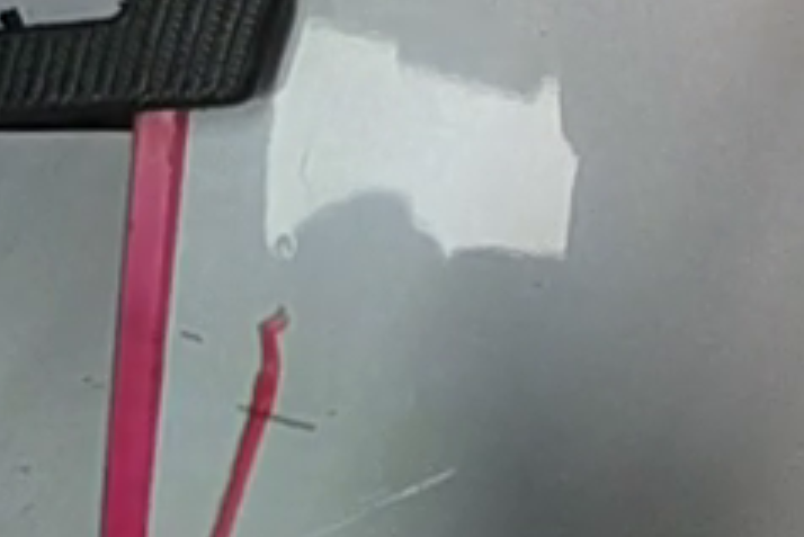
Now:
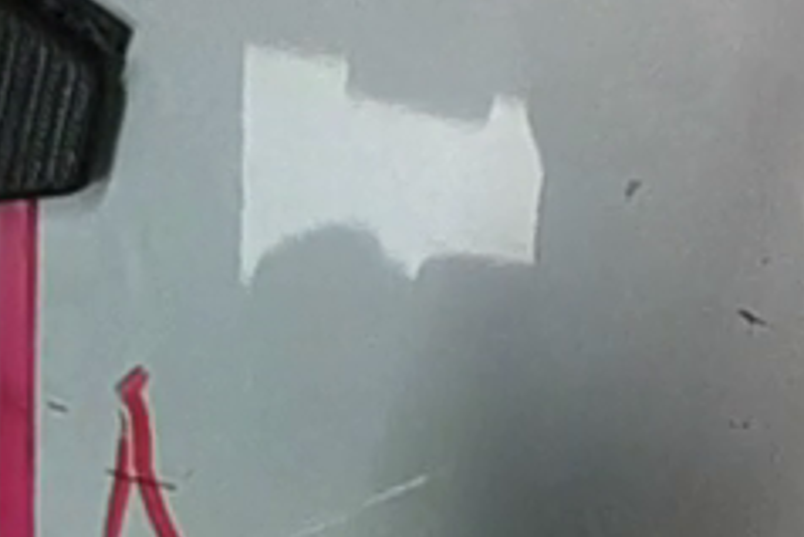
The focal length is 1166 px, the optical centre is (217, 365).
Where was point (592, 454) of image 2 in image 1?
[759, 413]
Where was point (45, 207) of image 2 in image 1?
[195, 121]
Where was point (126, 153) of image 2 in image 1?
[288, 68]
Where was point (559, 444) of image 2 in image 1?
[726, 400]
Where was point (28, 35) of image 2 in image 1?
out of view
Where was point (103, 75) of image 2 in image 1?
out of view
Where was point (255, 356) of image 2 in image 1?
[414, 291]
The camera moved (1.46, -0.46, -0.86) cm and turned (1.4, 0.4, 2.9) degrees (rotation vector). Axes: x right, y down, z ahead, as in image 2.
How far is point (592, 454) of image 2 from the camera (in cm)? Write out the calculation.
Same point in image 1: (759, 413)
Lens distortion: too large to triangulate
Estimated depth ≈ 11.7 cm
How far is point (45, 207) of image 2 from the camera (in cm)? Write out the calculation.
Same point in image 1: (195, 121)
Lens distortion: small
Without the rotation = (195, 121) rotated by (-1.4, -0.4, -2.9) degrees = (175, 152)
Parallax in x = 175 − 45 = 130 px
Pixels from centre = 175 − 217 = -42 px
Depth = (focal length × move right − pixels from centre × move ahead) ÷ parallax = (1166 × 1.46 − (-42) × (-0.86)) ÷ 130 = (1702.36 − 36.12) ÷ 130 = 1666.24 ÷ 130 = 12.8 cm
